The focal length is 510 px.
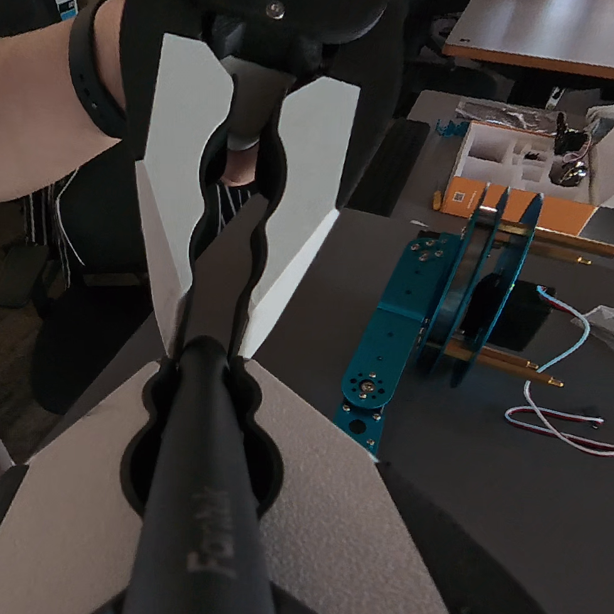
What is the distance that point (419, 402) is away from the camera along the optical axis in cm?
34.8

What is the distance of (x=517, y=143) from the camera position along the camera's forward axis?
1500 mm

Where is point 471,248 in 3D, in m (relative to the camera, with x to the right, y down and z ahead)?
(0.084, -0.025, 0.308)

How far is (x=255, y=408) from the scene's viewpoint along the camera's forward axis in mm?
109

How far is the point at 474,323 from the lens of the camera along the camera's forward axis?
0.334m

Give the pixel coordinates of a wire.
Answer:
(541,417)

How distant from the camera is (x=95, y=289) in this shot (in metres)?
1.332

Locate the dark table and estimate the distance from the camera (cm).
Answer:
(586,587), 26.3 cm

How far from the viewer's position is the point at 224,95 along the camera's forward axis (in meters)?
0.176

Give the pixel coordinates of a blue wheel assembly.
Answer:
[476,287]

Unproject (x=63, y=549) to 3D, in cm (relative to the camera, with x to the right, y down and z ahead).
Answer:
(-3.7, 3.7, 6.6)

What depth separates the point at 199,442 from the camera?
0.256 ft

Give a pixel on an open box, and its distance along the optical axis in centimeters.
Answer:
[522,169], 137.5 centimeters

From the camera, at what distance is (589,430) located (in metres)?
0.350
